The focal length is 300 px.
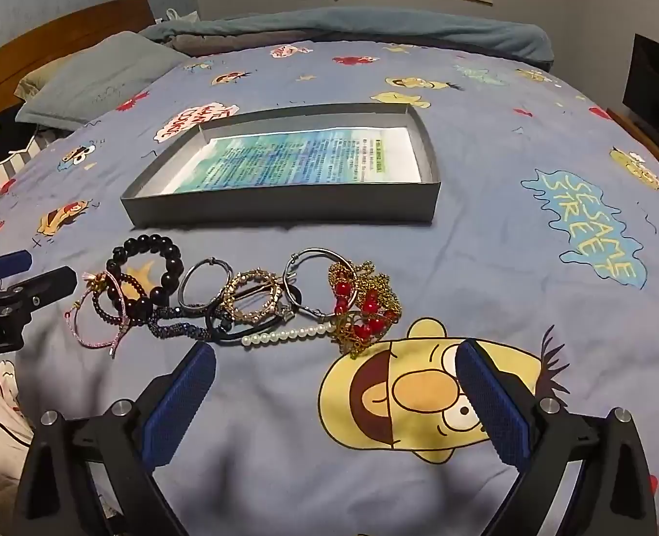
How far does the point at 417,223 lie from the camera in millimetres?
224

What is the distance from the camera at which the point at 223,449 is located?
141 millimetres

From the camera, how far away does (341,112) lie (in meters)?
0.340

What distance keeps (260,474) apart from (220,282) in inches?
5.25

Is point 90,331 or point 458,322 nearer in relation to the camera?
point 458,322

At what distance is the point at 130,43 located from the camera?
770 millimetres

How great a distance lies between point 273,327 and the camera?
0.179 m

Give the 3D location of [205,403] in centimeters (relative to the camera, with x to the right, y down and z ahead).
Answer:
(-7.6, 8.3, 15.8)

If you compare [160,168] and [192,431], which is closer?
[192,431]

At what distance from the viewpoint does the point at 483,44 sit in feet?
2.577

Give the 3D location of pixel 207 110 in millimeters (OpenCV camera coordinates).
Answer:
(-233, -296, 476)

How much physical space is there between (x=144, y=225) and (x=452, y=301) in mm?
283

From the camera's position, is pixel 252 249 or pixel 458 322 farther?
pixel 252 249

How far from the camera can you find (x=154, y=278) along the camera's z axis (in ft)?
0.721

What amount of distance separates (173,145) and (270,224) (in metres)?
0.212

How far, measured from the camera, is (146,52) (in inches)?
32.17

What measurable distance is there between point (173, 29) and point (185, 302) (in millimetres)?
1487
